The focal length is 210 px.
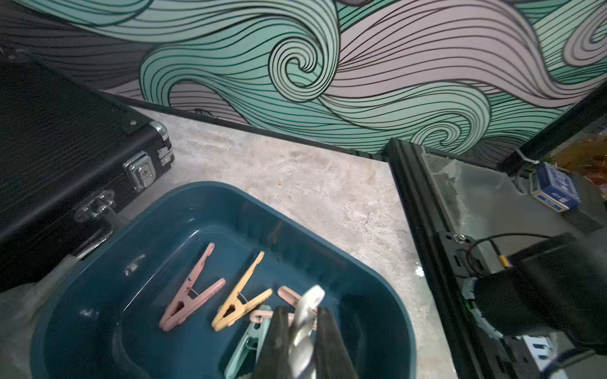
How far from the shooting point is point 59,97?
24.9cm

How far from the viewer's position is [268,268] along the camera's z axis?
0.793ft

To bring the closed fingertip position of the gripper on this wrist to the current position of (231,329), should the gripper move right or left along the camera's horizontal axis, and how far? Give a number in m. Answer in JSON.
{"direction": "left", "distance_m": 0.064}

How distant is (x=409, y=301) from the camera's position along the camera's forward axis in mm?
270

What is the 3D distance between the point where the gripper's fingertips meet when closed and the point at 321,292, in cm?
1.3

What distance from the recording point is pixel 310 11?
0.322 metres

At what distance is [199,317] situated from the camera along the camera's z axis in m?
0.202

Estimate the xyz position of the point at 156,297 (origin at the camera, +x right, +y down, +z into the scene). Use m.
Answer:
(-0.136, 0.092, 0.201)

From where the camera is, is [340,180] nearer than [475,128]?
Yes

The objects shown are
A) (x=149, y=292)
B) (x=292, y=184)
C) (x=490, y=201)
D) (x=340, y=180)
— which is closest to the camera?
(x=149, y=292)

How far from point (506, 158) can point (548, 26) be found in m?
0.270

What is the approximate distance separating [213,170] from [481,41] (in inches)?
18.45

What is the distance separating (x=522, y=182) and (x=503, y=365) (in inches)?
17.37

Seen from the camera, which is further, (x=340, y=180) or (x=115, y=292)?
(x=340, y=180)

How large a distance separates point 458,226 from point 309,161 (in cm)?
26.9

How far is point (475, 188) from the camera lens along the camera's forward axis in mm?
437

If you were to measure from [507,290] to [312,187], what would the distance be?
253mm

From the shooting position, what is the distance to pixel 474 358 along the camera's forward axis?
23.9 centimetres

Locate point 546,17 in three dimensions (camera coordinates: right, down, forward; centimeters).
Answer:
(36.9, -24.7, 31.8)

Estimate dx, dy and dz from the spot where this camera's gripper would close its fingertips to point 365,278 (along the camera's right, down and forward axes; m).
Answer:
(0.065, 0.027, 0.113)

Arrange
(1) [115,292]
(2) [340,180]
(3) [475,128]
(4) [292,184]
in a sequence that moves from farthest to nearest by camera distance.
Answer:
1. (3) [475,128]
2. (2) [340,180]
3. (4) [292,184]
4. (1) [115,292]

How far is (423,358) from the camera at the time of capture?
237 mm

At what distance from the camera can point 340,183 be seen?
14.09 inches

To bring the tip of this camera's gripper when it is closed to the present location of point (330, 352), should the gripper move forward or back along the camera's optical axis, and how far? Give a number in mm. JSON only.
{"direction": "back", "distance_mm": 29}

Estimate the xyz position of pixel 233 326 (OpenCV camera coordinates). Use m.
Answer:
(-0.063, 0.118, 0.203)

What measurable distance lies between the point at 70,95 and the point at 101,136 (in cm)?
8.3

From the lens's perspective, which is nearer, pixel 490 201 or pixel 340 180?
pixel 340 180
